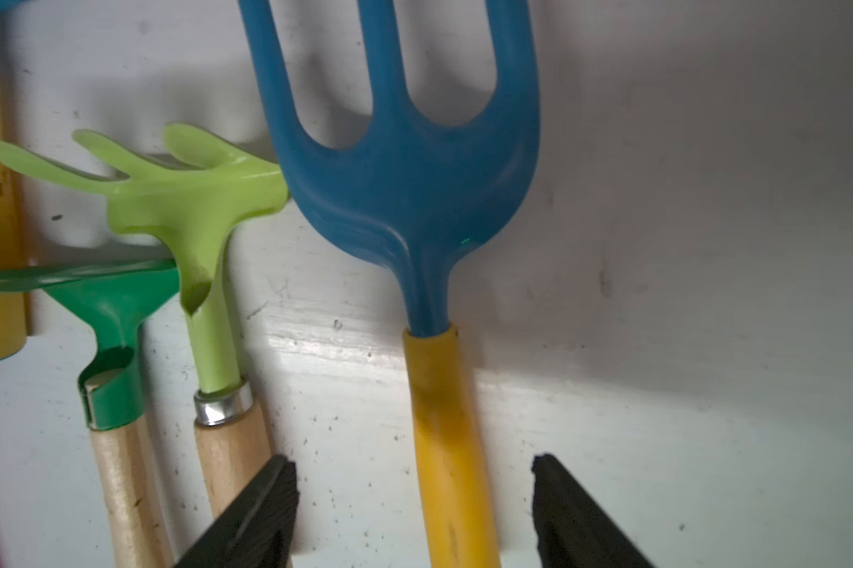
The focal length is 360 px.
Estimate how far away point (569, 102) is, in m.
0.105
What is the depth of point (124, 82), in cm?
12.3
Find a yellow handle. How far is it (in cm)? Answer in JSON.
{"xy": [449, 451], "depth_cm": 11.3}
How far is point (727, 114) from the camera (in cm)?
10.0
